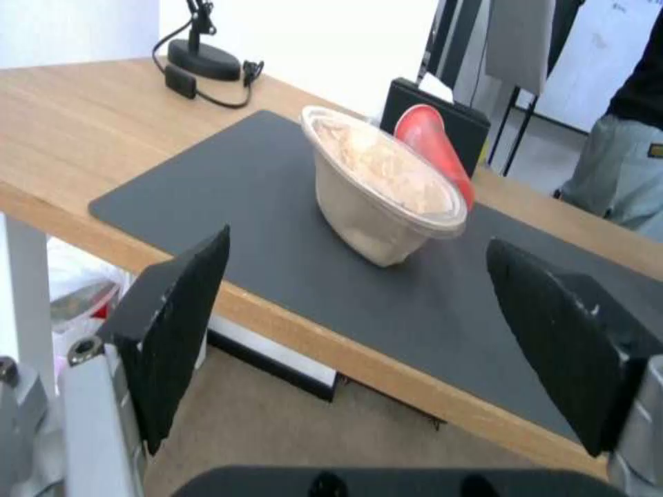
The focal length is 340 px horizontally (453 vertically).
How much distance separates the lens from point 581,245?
571mm

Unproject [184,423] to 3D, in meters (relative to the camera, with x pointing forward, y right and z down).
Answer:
(0.978, -0.430, 0.384)

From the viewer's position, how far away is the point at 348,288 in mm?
283

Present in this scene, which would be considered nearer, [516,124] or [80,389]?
[80,389]

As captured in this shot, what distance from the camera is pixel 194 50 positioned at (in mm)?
661

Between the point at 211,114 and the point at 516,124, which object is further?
the point at 516,124

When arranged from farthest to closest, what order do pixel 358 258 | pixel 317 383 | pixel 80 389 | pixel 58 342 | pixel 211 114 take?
pixel 317 383
pixel 58 342
pixel 211 114
pixel 358 258
pixel 80 389

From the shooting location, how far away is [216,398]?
1061 mm

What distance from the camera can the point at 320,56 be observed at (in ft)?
2.709

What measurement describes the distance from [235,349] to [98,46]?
78.3cm

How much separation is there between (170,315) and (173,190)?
24.7cm

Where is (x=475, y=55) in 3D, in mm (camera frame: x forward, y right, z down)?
(2629, 1142, -1149)

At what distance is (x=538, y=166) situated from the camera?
272.0 cm

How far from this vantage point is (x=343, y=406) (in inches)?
46.28

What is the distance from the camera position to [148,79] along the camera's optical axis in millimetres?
525

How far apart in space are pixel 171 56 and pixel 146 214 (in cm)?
46.7

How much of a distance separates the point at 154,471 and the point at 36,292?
0.703 meters

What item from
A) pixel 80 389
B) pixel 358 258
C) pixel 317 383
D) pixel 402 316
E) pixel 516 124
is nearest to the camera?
pixel 80 389

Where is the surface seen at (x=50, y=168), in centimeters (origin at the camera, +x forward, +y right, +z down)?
(28.2, -23.9, -5.2)

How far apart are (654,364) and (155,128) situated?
0.452 metres

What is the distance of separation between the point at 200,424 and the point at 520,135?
7.046ft

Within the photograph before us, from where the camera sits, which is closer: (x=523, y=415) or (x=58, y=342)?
(x=523, y=415)

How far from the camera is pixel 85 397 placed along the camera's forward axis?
2.69 inches
